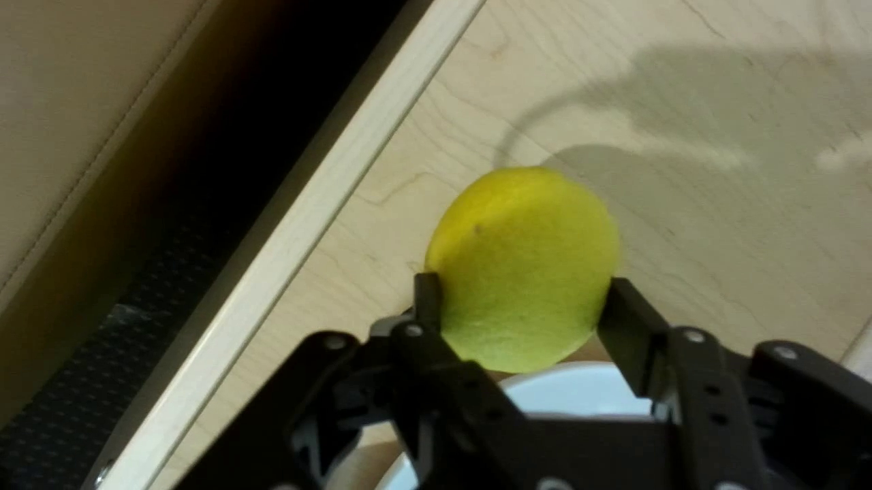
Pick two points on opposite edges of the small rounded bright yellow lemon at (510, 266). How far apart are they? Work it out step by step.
Real span: about 5.9 cm
Edge pixels: (431, 240), (605, 298)
Span in pixels = sqrt((605 - 431)^2 + (298 - 240)^2) = 183 px
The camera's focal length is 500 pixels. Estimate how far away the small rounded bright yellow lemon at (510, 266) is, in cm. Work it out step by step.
Distance = focal length * real span / span in pixels = 500 * 5.9 / 183 = 16.1 cm
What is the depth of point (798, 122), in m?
0.299
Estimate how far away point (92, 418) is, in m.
0.917
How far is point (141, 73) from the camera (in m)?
0.224
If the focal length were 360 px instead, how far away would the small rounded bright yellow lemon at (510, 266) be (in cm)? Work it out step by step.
Distance = focal length * real span / span in pixels = 360 * 5.9 / 183 = 11.6 cm
